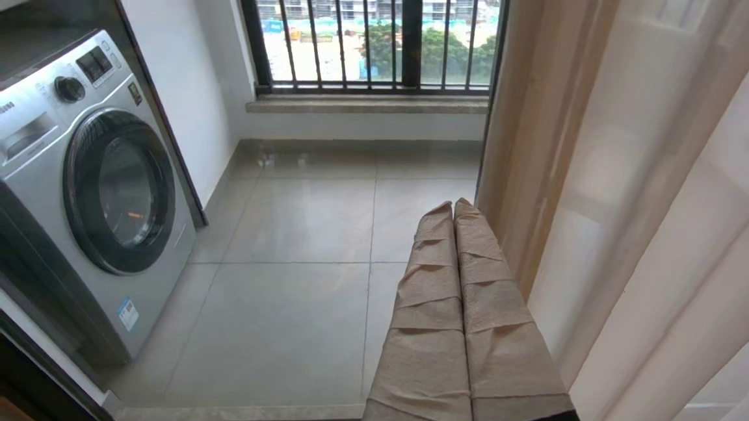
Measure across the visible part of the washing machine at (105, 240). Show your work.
Physical size ≈ 77.6 cm
Opposite edges: (31, 65), (146, 338)
Size in the image = √((146 − 31)² + (338 − 65)²) = 296 px
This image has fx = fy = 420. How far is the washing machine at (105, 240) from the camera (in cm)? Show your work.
Distance = focal length × physical size ÷ size in the image = 420 × 77.6 ÷ 296 = 110.1 cm
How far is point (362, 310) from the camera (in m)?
1.418
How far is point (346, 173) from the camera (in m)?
1.927
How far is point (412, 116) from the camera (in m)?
1.985
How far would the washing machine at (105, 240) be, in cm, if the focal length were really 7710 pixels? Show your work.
Distance = focal length × physical size ÷ size in the image = 7710 × 77.6 ÷ 296 = 2021.3 cm
